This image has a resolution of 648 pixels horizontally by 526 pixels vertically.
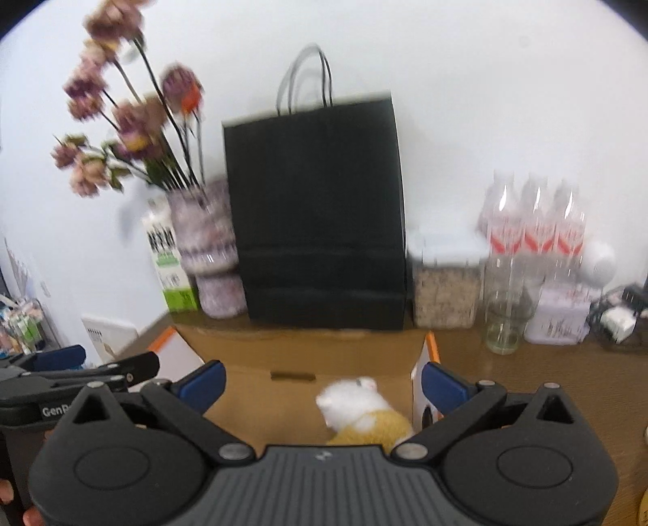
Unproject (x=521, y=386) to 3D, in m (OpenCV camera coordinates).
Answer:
(0.238, 0.113, 0.294)

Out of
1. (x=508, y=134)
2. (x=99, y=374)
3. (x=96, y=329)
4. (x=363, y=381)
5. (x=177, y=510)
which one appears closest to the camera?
(x=177, y=510)

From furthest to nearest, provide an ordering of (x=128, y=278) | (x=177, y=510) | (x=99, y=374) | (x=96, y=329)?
(x=96, y=329) → (x=128, y=278) → (x=99, y=374) → (x=177, y=510)

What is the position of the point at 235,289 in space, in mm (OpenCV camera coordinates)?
(-159, -6, 524)

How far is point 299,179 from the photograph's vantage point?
384 mm

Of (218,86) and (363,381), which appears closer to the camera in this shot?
(363,381)

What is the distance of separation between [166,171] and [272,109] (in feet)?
0.672

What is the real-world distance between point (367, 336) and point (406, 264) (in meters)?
0.133

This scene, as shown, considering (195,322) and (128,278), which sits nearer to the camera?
(195,322)

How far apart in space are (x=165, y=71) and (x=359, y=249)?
564 mm

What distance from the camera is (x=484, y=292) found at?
38.0cm

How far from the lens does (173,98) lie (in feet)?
0.976

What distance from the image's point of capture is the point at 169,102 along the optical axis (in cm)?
30.4

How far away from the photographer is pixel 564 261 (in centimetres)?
36.4

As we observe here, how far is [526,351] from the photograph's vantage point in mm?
346

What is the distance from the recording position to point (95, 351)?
106.6 centimetres

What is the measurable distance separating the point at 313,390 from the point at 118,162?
1.639 ft

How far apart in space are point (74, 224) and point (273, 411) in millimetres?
960

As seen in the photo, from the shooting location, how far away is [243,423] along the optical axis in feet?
1.005

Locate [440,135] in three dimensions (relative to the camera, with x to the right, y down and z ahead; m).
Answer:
(0.178, -0.242, 0.393)

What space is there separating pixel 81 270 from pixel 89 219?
0.824ft

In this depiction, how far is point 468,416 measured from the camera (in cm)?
6.8
